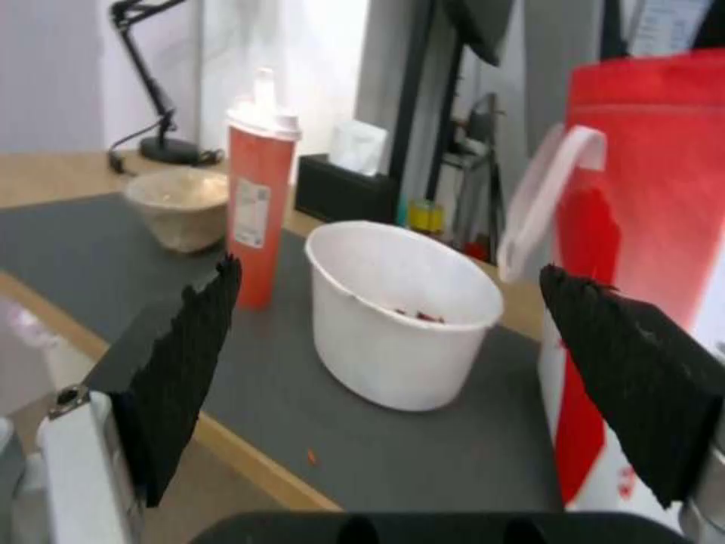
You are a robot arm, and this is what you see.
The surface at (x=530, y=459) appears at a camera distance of 373 millimeters.
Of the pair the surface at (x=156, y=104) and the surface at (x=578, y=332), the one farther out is the surface at (x=156, y=104).
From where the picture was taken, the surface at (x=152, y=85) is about 942 millimeters away.
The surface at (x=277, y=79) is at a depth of 1010 millimeters.
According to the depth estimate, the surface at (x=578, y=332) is 105 millimeters from the camera.
